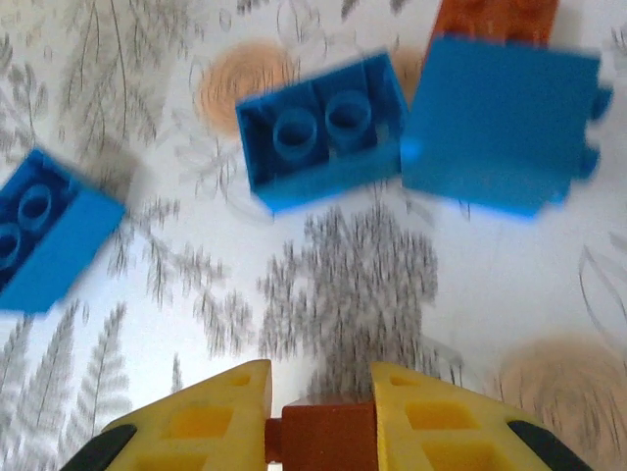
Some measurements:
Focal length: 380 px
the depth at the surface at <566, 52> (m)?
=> 0.088 m from the camera.
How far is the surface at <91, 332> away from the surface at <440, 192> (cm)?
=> Approximately 12.6 cm.
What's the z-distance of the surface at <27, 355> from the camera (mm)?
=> Somewhere near 137 mm.
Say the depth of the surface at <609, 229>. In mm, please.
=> Somewhere near 105 mm.
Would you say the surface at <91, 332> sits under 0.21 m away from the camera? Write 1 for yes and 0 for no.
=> 1
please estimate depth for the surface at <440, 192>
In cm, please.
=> 11.2 cm or so.
